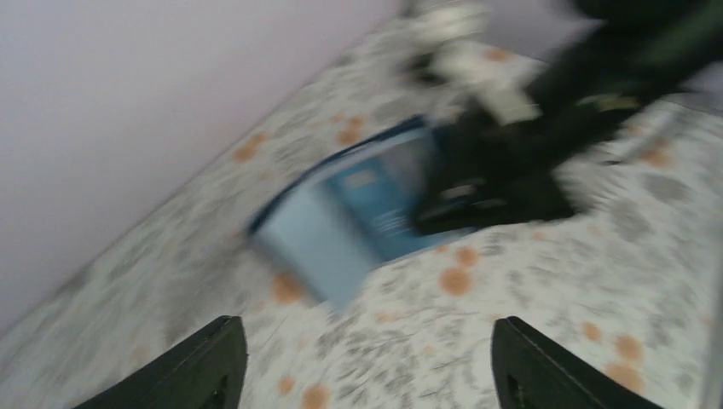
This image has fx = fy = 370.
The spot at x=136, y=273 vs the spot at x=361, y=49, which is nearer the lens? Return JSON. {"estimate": "spot at x=136, y=273"}
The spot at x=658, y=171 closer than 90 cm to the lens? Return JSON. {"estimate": true}
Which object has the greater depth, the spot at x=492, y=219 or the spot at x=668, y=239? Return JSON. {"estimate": "spot at x=668, y=239"}
